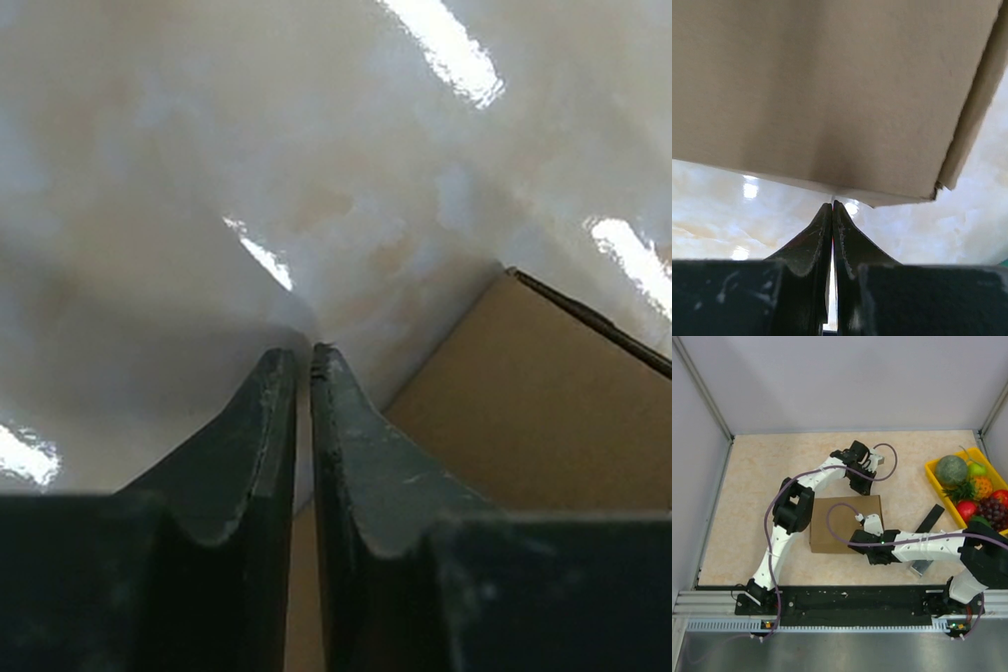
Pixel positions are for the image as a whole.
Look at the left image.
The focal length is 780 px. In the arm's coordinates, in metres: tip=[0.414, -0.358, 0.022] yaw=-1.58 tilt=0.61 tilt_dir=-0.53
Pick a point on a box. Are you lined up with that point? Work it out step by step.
Box: pixel (555, 409)
Where the gripper would land if lowered vertically: (295, 360)
Error right in the image ≈ 0.033 m
Error up in the image ≈ 0.002 m
Image right, in the arm's axes = (cos(yaw), sin(yaw)) = (cos(-1.58), sin(-1.58)) = (-0.009, -1.000)
Image up, in the arm's axes = (-sin(yaw), cos(yaw)) = (1.000, -0.009)
Move = error right · image right + error up · image up = 0.033 · (-0.009, -1.000) + 0.002 · (1.000, -0.009) = (0.002, -0.033) m
Target = tip + move = (0.414, -0.358) + (0.002, -0.033) = (0.416, -0.391) m
Length of the move = √(0.002² + (-0.033)²) = 0.033 m
Lined up (within 0.02 m)? 0.033 ≥ 0.02, so no
